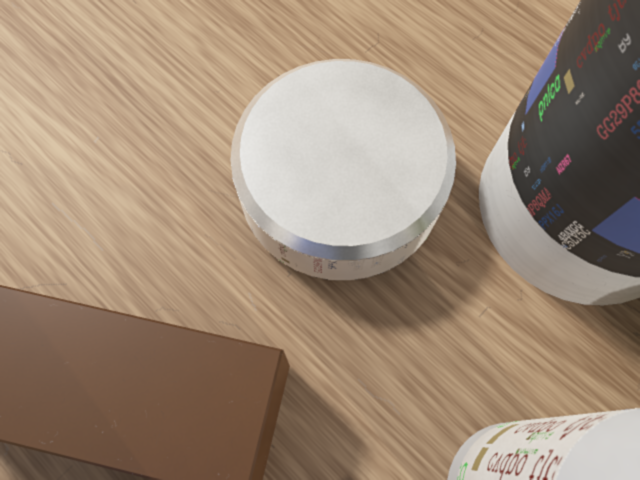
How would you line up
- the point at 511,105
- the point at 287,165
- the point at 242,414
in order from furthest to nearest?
the point at 511,105 → the point at 287,165 → the point at 242,414

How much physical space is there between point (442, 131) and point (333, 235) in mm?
58

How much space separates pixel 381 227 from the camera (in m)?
0.202

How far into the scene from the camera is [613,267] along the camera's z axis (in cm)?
18.8

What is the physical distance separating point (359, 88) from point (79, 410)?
0.489 feet

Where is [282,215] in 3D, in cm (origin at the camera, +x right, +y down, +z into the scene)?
(-1.3, -0.9, 20.4)

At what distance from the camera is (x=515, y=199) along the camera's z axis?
0.672ft

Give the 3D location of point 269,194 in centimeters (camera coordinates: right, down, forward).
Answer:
(-1.8, -1.6, 20.7)

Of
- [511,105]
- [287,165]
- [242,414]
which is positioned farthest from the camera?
[511,105]

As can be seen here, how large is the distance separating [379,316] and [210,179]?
9.3 cm

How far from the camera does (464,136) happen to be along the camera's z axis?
0.834ft

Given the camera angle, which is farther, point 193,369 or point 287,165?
point 287,165

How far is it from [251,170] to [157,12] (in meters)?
0.120

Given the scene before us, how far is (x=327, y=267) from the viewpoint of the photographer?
21.2 centimetres

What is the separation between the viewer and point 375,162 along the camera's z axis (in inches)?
8.30

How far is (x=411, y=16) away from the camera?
276 mm

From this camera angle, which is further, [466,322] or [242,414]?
[466,322]

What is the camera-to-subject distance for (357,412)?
21.5 centimetres

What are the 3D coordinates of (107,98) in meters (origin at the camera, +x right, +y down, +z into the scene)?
(-0.097, -0.064, 0.261)

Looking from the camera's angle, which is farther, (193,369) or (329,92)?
(329,92)

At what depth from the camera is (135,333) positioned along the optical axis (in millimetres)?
182

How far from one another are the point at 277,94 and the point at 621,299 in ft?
0.506

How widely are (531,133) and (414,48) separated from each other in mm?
106
